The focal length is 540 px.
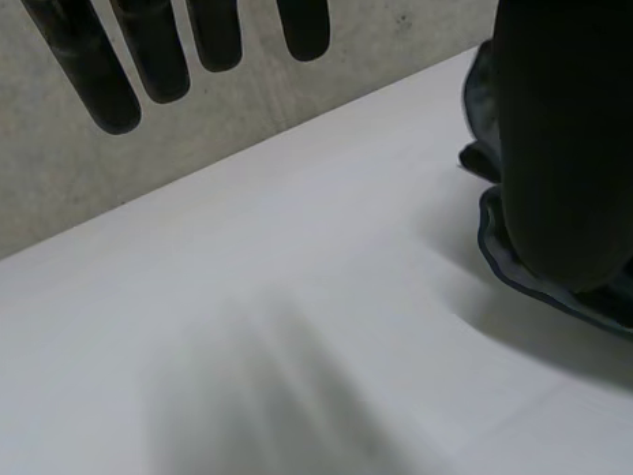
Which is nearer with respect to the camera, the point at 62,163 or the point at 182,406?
the point at 182,406

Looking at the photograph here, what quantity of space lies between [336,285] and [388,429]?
0.122 meters

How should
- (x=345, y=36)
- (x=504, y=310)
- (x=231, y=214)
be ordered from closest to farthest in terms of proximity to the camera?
(x=504, y=310) → (x=231, y=214) → (x=345, y=36)

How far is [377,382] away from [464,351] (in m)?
0.043

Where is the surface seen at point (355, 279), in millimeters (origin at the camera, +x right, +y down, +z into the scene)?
(24, 26, 339)

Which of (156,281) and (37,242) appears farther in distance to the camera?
(37,242)

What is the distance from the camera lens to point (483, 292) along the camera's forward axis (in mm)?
286

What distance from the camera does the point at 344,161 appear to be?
0.529 meters

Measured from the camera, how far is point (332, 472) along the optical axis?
22.1 centimetres

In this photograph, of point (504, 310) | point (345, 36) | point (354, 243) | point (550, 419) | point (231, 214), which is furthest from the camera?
point (345, 36)

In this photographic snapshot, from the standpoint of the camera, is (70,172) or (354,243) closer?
(354,243)

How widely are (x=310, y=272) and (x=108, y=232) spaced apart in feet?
1.039

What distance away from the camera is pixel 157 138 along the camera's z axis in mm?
648

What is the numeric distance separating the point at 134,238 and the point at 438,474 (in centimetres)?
41.9

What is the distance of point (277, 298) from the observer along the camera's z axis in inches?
13.82

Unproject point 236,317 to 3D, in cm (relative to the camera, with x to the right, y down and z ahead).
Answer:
(-5.2, 5.1, 34.9)

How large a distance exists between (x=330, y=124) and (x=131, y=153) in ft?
0.808

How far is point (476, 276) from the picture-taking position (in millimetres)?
301

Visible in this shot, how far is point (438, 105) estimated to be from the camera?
0.587 meters

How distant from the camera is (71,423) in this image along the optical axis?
315 mm

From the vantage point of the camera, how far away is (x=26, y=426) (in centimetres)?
32.8

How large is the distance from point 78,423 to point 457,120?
41.7 centimetres

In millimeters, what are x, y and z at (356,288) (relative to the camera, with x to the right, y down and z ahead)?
(24, 31, 329)
